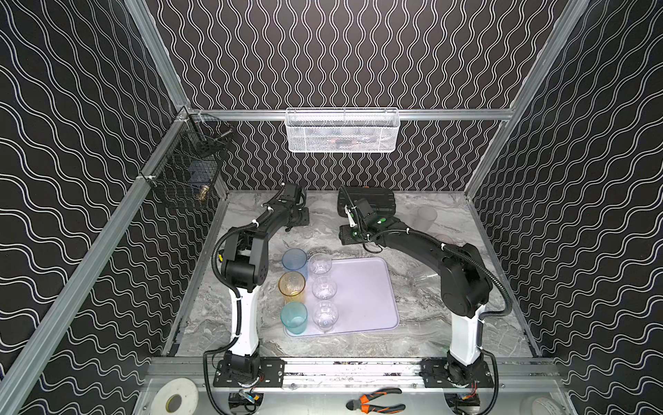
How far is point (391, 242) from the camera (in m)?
0.65
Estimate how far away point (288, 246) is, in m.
1.04
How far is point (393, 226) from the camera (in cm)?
66.8
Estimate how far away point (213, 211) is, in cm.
119.8
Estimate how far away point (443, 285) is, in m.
0.53
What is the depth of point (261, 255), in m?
0.58
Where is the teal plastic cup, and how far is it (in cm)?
(294, 316), 85.3 cm
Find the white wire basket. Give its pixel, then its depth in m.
(313, 129), 1.298 m
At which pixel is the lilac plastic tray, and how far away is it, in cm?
(365, 300), 89.6 cm
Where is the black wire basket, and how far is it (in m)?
(184, 169), 0.952 m
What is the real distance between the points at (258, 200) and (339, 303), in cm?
59.9
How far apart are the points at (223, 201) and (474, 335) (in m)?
1.14
